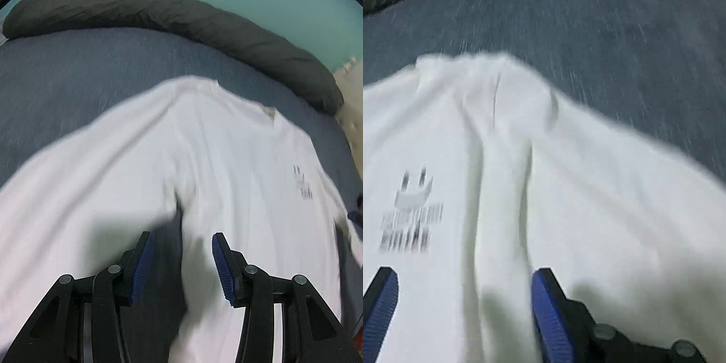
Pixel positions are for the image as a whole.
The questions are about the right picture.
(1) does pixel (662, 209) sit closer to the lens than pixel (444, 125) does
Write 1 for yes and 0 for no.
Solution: 1
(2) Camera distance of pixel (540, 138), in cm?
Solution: 23.9 centimetres
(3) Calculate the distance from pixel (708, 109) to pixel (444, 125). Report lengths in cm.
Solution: 25.9 centimetres
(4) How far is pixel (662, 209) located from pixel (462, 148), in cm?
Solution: 17.2 centimetres
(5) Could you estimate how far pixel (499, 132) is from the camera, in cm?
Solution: 25.0 centimetres
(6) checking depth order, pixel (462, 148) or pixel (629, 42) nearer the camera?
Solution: pixel (462, 148)
